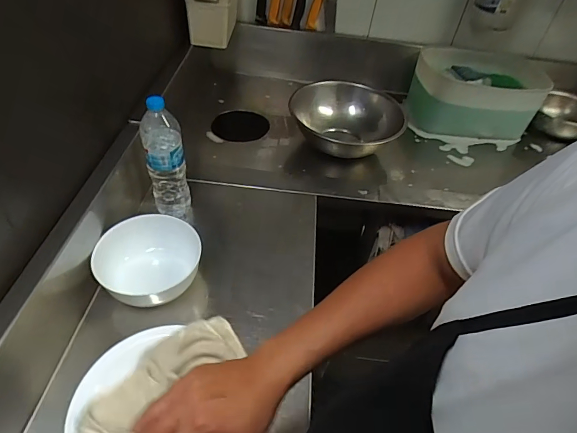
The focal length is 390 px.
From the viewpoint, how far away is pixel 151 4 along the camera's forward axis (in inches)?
44.92

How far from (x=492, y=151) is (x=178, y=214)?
3.475 ft

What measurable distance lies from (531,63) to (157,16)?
1.337 meters

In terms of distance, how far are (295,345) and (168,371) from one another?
0.144m

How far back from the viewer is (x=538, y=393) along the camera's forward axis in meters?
0.216

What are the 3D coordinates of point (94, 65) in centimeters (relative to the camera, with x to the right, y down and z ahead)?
(-64.1, -49.8, 127.9)

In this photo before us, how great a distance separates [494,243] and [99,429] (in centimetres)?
40.8

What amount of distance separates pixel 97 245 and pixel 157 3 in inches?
31.73

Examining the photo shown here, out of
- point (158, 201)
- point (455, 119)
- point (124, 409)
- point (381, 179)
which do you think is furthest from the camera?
point (455, 119)

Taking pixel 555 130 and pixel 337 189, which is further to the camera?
pixel 555 130

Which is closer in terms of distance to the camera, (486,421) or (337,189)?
(486,421)

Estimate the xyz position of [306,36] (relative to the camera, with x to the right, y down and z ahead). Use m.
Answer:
(0.065, -0.652, 1.400)

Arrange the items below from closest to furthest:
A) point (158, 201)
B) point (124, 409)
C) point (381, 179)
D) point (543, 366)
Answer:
point (543, 366) < point (124, 409) < point (158, 201) < point (381, 179)

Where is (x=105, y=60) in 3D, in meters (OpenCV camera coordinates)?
(-0.600, -0.511, 1.270)

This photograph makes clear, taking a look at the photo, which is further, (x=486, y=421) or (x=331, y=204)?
(x=331, y=204)

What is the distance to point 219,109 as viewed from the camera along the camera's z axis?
137.8 centimetres

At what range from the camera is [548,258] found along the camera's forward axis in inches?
9.88

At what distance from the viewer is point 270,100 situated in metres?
1.464

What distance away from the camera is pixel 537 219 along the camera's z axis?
0.288 metres

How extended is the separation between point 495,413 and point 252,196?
79.4 cm

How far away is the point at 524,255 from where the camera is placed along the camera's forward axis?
277 millimetres

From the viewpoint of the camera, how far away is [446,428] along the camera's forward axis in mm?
254

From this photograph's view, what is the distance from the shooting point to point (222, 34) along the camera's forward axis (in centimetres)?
123.5
